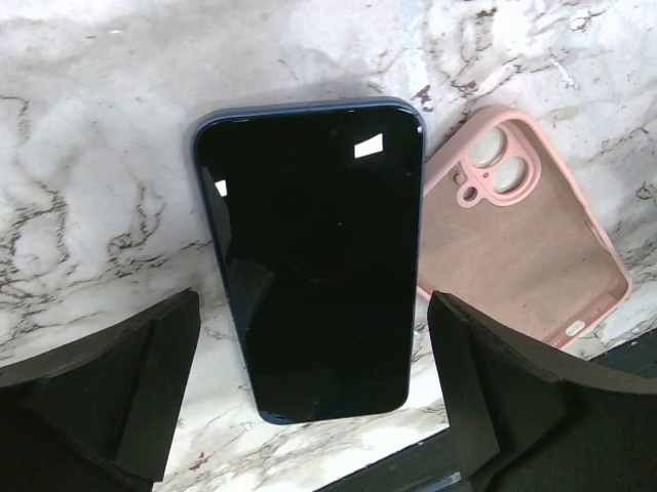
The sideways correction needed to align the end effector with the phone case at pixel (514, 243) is 9 cm to the right.
